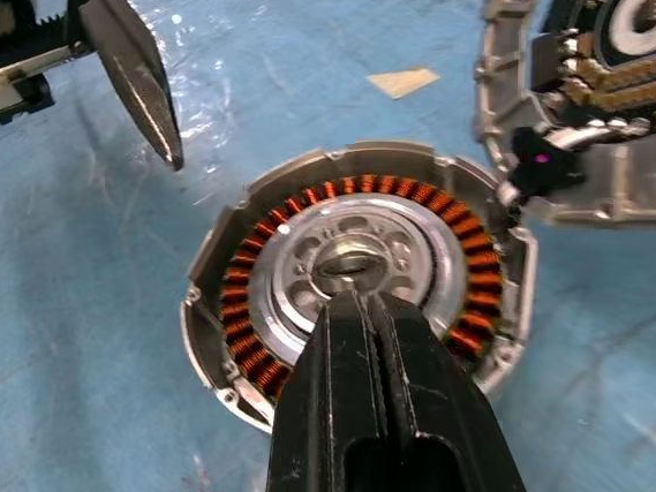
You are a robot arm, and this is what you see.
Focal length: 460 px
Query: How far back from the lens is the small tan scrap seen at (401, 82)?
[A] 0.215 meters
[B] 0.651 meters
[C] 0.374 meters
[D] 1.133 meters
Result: A
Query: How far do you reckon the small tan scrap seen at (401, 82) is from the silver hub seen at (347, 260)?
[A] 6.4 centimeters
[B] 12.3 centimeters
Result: B
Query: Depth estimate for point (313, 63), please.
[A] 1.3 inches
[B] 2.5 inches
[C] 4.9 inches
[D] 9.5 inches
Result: D
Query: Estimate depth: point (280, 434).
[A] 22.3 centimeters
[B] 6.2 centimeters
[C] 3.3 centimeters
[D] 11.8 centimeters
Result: B
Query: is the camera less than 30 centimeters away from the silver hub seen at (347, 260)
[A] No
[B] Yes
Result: B
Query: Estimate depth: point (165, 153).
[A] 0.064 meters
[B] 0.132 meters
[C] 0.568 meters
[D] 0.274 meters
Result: B
